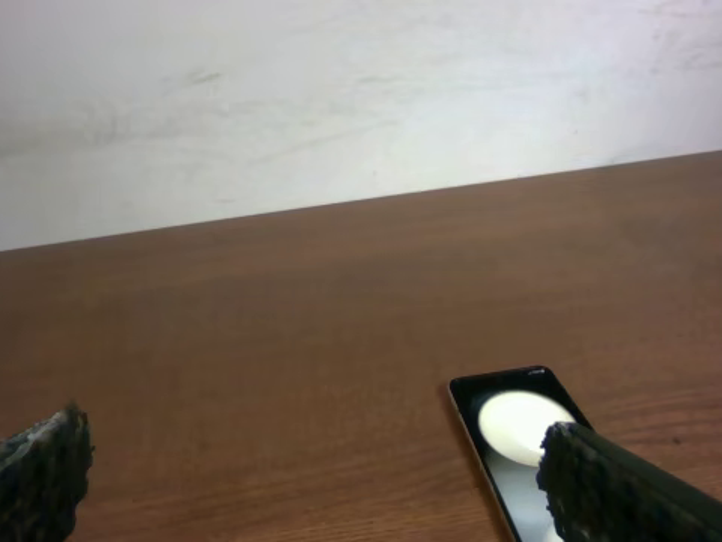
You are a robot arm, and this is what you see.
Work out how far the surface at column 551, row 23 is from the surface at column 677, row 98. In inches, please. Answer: ~8.2 in
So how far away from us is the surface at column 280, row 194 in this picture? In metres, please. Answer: ~0.602 m
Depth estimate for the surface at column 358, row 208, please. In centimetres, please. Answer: ~60.5 cm
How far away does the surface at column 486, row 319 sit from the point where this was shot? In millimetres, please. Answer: ~401 mm
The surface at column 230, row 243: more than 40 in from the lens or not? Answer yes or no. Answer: No
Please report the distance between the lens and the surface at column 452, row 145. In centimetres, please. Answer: ~61.4 cm
